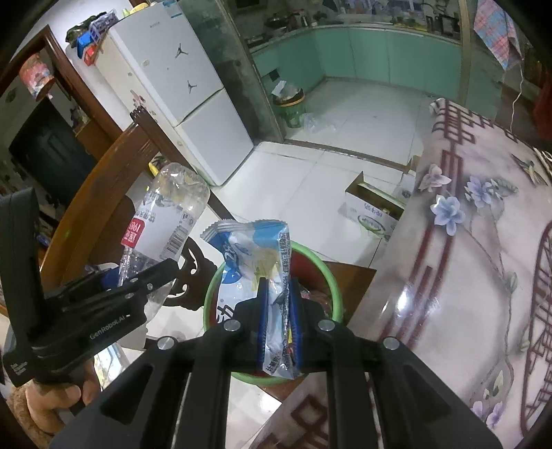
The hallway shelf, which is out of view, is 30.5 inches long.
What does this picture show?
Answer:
Black grippers hold a clear plastic bottle and a crumpled wrapper near a green-rimmed bin, with a flower-patterned table covering and a white fridge nearby.
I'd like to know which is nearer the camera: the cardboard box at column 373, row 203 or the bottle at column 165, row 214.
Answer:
the bottle
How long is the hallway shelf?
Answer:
30.5 inches
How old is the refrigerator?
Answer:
The photo can't show how old the refrigerator is.
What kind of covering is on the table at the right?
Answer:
A floral tablecloth
